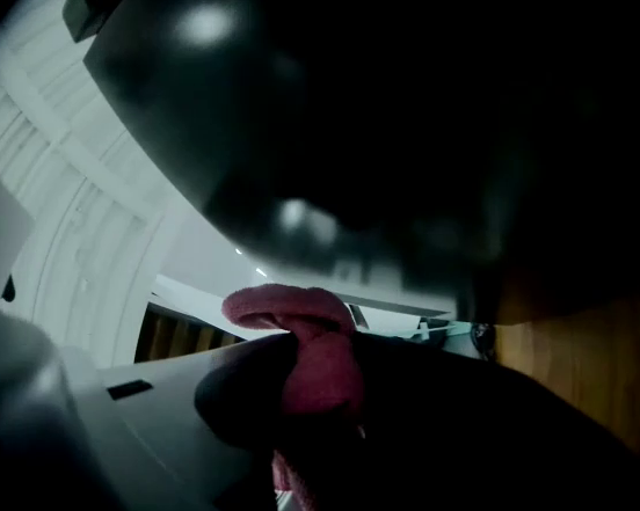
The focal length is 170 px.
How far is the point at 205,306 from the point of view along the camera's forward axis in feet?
3.583

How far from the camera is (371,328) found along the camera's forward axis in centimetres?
125.2

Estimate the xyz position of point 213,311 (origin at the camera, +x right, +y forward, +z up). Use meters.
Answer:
(-0.729, 1.074, -0.388)

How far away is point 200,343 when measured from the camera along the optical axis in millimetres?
1652

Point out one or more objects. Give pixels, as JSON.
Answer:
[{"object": "dark fridge wall", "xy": [358, 107]}, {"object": "cloth", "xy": [314, 356]}]

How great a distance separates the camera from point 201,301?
1.110 m

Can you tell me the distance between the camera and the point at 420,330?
1086mm

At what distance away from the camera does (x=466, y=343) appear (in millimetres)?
878

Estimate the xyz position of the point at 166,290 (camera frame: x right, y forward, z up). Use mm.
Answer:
(-1271, 1166, -299)

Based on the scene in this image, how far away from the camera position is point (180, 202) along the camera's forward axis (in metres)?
1.354

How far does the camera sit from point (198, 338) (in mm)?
1687
